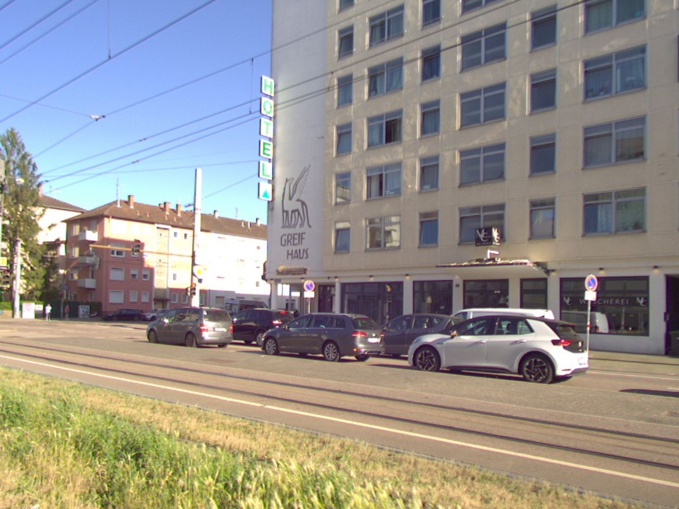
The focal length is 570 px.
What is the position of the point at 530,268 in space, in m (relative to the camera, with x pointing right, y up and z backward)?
(8.47, -0.64, -26.25)

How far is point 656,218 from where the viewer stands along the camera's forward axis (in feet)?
76.3

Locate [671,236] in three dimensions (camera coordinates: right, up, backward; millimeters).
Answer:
(12642, 643, -22876)

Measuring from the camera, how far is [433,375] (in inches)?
464

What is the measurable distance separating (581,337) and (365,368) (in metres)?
4.91

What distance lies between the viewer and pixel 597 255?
24.8 metres

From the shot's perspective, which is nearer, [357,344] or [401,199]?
[357,344]

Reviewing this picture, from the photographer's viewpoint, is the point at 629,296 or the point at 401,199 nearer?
the point at 629,296

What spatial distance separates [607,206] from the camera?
25.0 m

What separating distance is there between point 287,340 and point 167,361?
543 centimetres

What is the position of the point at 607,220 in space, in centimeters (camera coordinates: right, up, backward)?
(1111, 133, -2487)

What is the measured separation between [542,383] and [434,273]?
18868 millimetres

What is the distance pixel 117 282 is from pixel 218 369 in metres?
60.2

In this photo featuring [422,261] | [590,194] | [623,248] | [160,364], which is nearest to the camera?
[160,364]

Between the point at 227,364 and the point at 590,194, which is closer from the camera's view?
the point at 227,364

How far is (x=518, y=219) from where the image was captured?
1052 inches

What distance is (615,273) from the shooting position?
24.5 meters

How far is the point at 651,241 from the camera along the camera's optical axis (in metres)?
23.3

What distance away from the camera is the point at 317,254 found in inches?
1368

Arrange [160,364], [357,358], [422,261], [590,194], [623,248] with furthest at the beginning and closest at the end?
[422,261] > [590,194] > [623,248] > [357,358] > [160,364]

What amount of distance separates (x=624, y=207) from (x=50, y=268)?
56.9 metres

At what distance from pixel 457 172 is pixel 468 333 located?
16.0 m

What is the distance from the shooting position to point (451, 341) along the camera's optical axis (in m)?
14.4
